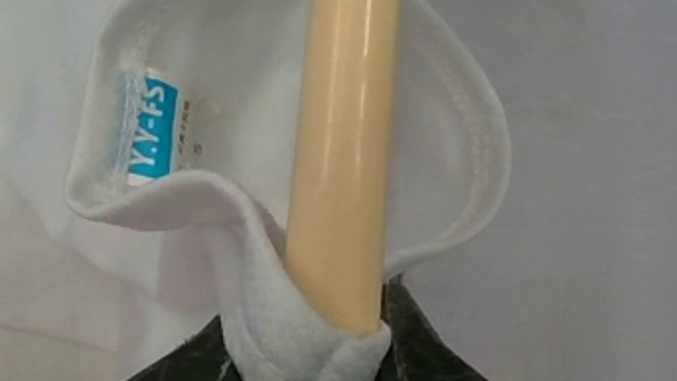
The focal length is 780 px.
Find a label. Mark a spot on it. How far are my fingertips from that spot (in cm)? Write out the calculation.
Where the fingertips would meet: pixel (328, 300), depth ≈ 14.9 cm
Label: pixel (158, 145), depth ≈ 16.9 cm
Ahead = object depth − fingertip depth = 16.9 − 14.9 = 2.0 cm
Right of the fingertips ≈ -3.8 cm
Down from the fingertips ≈ -3.1 cm
Straight-line distance = √(ahead² + right² + down²) = √(2.0² + (-3.8)² + (-3.1)²) = 5.3 cm
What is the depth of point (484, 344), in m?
0.428
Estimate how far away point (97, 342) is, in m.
0.390
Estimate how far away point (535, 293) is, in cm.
43.5
